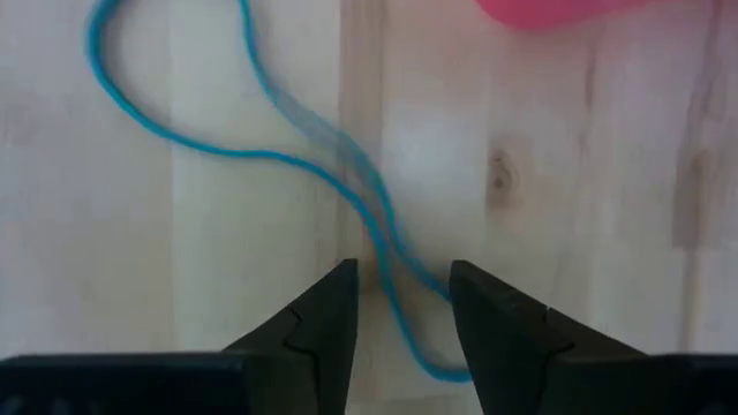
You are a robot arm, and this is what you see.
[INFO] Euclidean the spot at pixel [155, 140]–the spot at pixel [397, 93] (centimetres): 6.9
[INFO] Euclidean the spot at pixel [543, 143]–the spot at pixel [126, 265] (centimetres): 12.8
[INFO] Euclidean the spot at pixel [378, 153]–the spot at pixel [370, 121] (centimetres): 1.0
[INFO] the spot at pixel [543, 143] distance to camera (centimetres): 11.6
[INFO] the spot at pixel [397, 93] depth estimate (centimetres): 10.9
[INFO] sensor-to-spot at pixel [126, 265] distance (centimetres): 10.4
